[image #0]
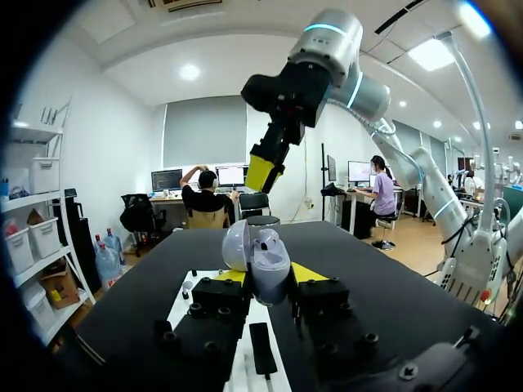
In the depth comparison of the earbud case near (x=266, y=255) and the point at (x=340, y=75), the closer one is the earbud case near (x=266, y=255).
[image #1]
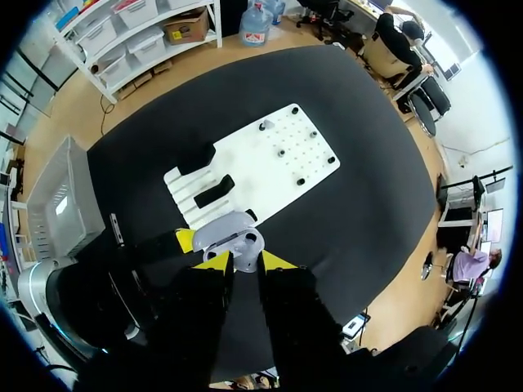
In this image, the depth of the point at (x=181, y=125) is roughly 30.2 centimeters.
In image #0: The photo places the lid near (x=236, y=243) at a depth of 9.9 centimeters.
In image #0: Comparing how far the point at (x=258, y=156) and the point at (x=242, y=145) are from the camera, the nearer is the point at (x=258, y=156).
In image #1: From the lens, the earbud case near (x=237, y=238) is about 11.7 centimeters away.
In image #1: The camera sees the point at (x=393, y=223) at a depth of 30.5 centimeters.
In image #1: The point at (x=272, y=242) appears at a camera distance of 28.1 centimeters.
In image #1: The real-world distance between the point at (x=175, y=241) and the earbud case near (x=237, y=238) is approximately 5.0 centimeters.
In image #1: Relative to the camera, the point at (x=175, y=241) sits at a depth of 12.2 centimeters.
